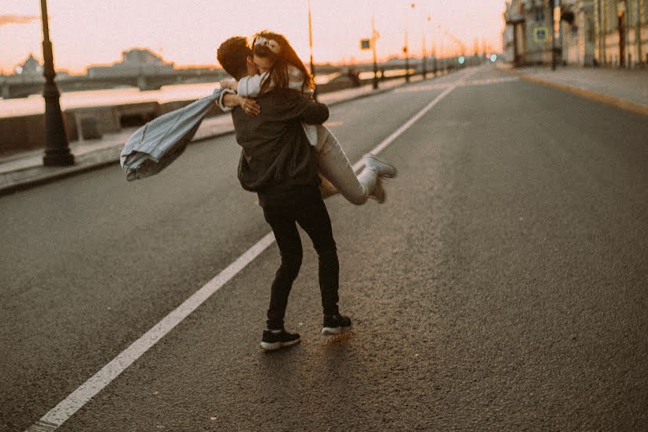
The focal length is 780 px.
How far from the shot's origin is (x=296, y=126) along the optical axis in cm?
401

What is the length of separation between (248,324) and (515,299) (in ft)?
5.58

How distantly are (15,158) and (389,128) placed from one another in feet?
29.1

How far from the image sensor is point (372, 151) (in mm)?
14610

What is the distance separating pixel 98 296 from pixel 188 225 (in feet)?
8.59

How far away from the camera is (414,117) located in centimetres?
2323

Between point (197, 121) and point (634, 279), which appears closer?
point (197, 121)

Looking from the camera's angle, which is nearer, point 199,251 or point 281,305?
point 281,305

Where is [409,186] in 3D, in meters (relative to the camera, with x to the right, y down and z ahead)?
(1.09, -0.38, 10.04)

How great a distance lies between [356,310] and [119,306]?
167cm

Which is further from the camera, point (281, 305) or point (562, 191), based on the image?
point (562, 191)

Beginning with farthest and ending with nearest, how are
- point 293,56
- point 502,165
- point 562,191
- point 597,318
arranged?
point 502,165 > point 562,191 > point 597,318 > point 293,56

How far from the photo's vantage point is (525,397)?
3.56 m

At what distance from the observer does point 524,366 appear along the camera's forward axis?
3917 millimetres

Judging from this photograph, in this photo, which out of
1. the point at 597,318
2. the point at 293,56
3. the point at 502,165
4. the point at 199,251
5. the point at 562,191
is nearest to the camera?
the point at 293,56

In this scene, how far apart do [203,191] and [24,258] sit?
152 inches

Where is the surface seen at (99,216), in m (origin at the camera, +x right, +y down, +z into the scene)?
(-2.62, 0.00, 9.14)

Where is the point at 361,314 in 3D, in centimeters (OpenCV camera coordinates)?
(23, 62, 490)

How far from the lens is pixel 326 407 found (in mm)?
3582

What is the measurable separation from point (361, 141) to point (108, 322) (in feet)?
39.9

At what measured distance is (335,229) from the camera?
7.65 m

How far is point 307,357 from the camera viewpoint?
425 cm

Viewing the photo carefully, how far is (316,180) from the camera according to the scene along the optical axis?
412 cm
